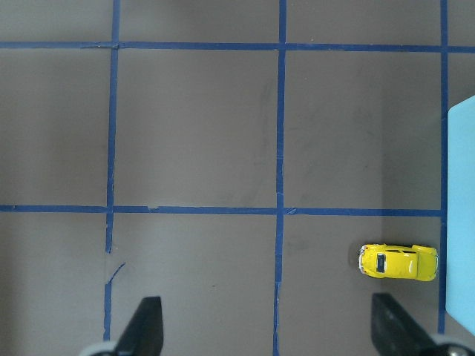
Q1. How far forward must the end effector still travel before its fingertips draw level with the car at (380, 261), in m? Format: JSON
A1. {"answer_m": 0.30}

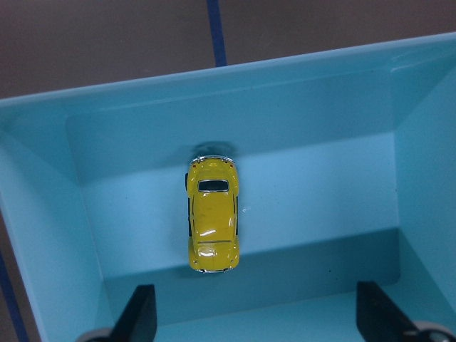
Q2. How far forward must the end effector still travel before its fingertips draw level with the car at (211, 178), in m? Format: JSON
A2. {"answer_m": 0.12}

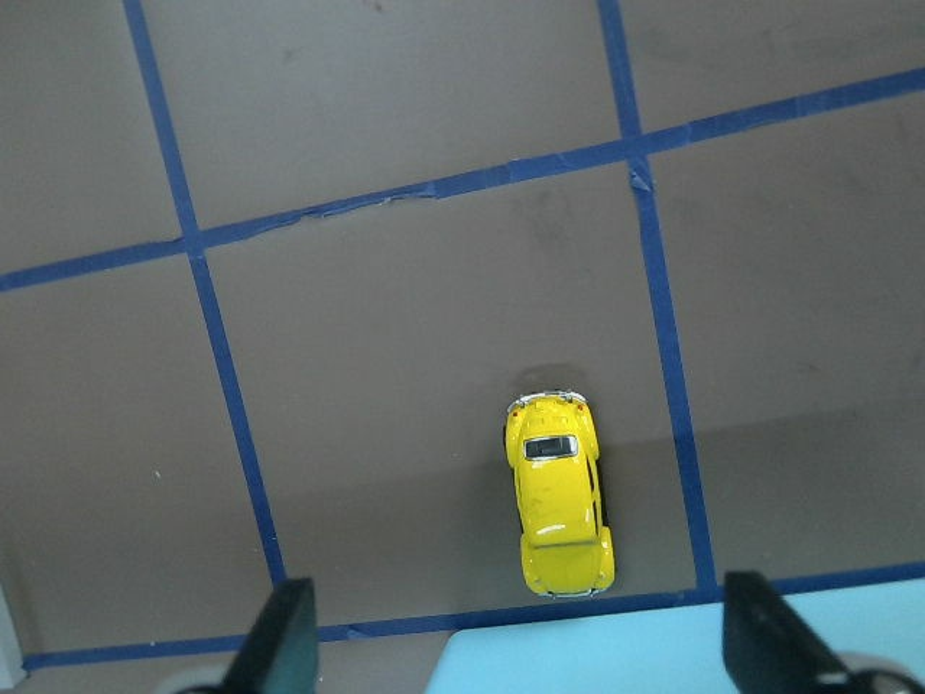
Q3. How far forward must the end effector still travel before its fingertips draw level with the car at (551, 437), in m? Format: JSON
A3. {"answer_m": 0.17}

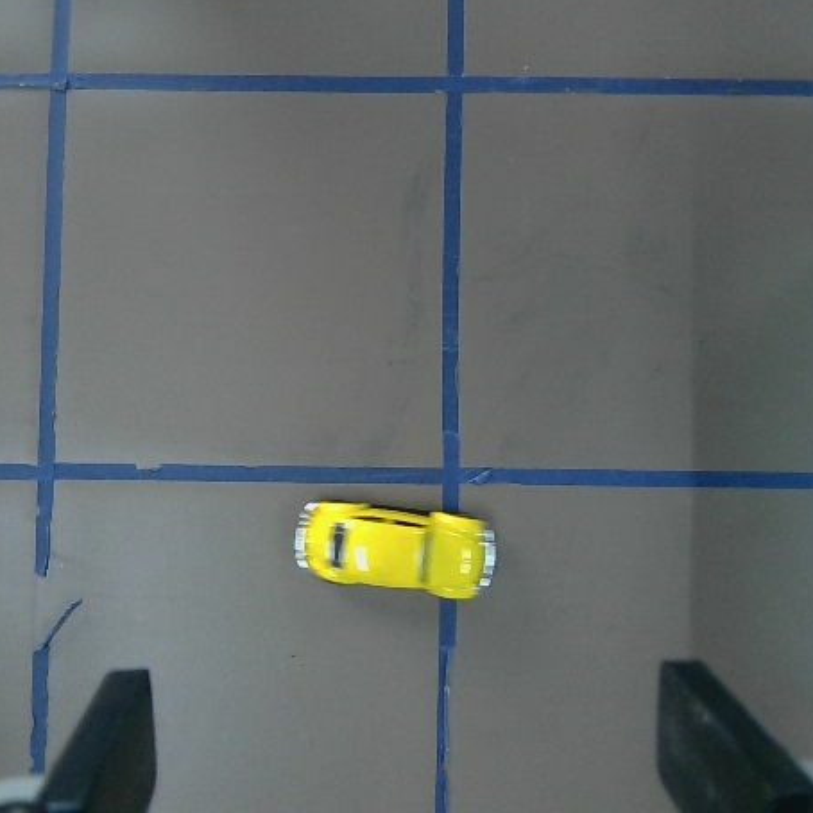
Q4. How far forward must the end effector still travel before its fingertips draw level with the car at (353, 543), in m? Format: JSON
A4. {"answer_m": 0.31}

